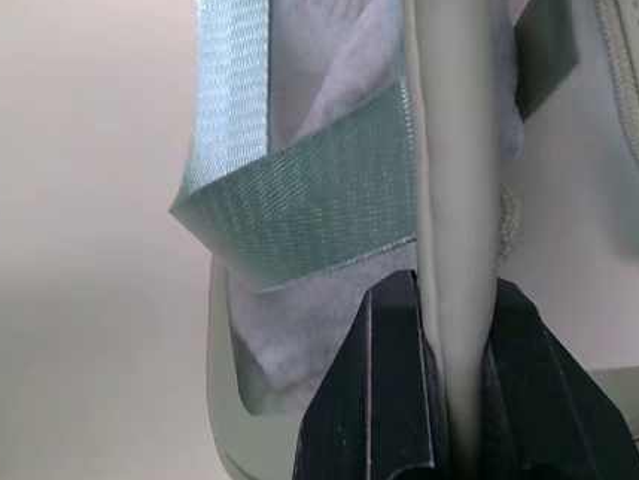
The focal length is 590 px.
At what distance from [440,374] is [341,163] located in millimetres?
42

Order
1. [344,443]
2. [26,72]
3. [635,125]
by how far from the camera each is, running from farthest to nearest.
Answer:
[26,72]
[635,125]
[344,443]

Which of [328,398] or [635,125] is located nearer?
[328,398]

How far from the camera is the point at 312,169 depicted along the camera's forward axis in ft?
0.337

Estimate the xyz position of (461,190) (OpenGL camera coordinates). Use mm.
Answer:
(16, 6, -68)

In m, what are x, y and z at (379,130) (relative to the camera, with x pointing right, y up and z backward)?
(0.009, 0.016, -0.084)

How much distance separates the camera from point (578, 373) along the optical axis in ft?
0.205

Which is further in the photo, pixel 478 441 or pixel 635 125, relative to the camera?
pixel 635 125

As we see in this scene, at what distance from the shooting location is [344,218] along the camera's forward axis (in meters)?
0.106

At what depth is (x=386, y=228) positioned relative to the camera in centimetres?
9.7

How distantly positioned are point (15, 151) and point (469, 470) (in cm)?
19.8

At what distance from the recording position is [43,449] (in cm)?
18.8

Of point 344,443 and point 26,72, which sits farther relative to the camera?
point 26,72

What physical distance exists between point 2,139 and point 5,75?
24mm

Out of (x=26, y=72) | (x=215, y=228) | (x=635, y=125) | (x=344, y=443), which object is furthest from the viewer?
(x=26, y=72)

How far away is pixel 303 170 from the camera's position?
10.4 cm

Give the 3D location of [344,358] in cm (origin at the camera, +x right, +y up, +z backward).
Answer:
(0.3, -1.4, -6.9)

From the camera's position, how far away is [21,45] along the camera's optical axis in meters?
0.221

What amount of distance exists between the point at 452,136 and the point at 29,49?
202 millimetres

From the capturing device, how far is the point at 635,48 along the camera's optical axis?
95mm

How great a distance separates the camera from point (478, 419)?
66 mm

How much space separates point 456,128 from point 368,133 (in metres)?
0.020

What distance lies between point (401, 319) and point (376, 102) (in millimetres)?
30
